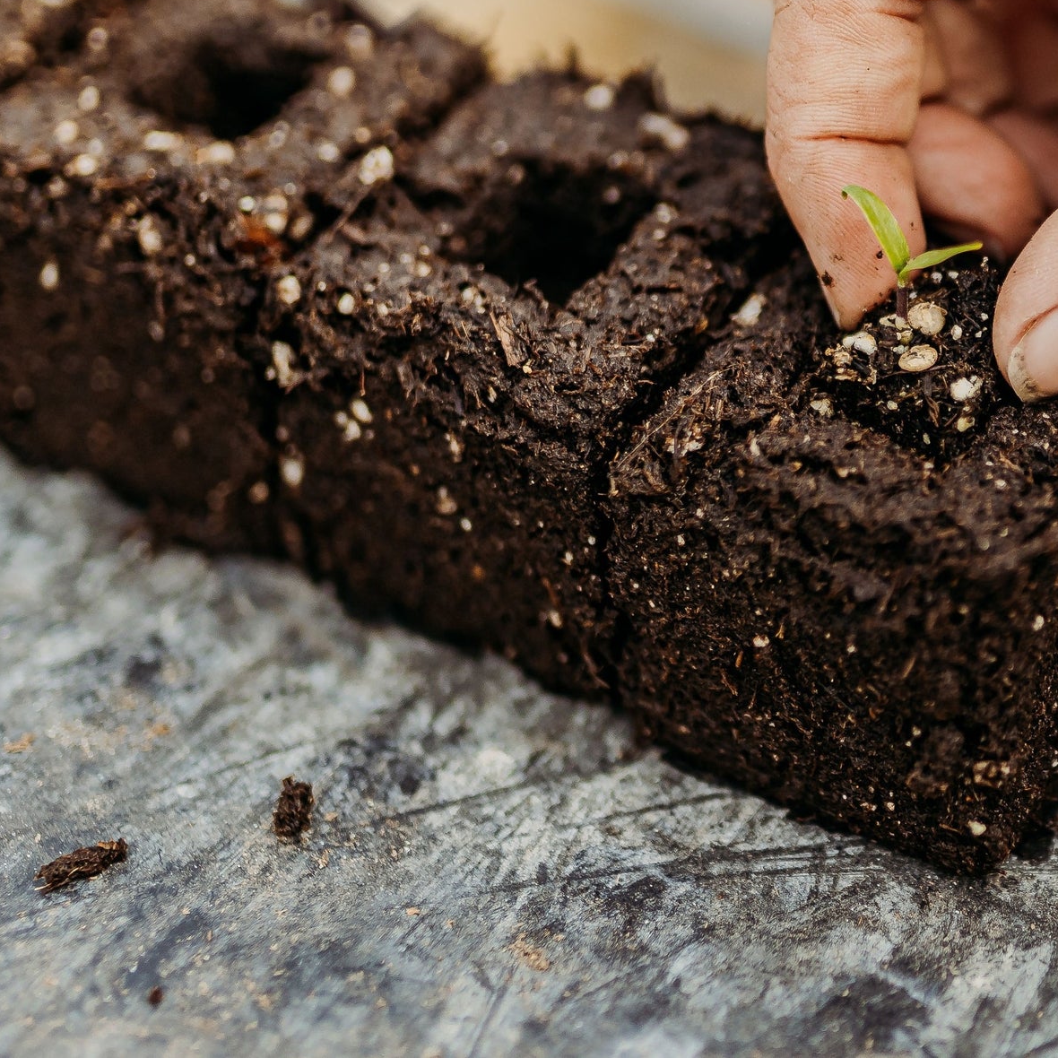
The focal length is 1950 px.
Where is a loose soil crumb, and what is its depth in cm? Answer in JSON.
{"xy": [82, 863], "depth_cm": 21.7}
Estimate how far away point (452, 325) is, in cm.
21.9
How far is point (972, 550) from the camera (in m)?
0.19
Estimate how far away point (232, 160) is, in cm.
24.0
